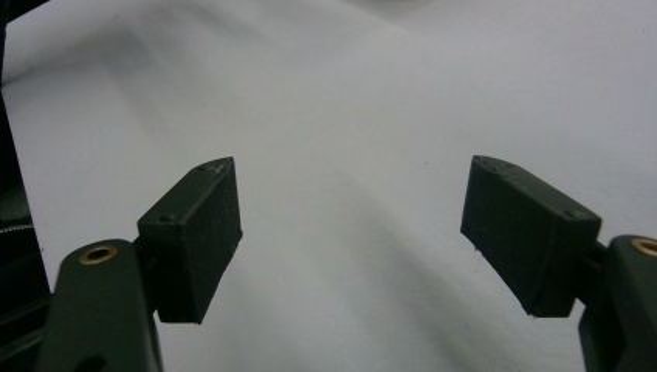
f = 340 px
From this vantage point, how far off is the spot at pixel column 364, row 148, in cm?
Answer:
18.7
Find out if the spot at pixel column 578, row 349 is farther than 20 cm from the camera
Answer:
No
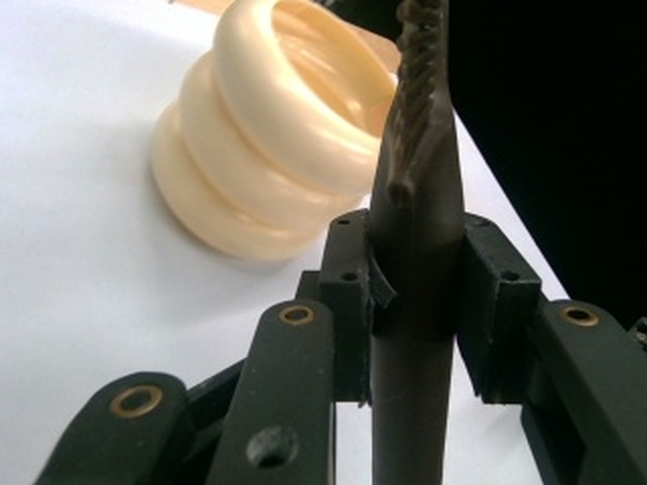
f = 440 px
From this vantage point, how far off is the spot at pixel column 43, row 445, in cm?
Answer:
15.1
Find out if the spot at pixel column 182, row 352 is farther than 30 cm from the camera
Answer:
No
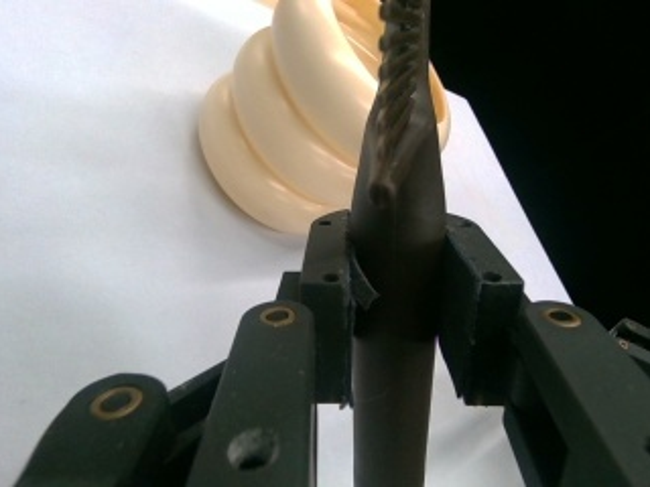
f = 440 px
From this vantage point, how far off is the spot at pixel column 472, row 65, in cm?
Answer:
131.4
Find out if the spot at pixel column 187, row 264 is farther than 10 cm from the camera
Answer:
Yes
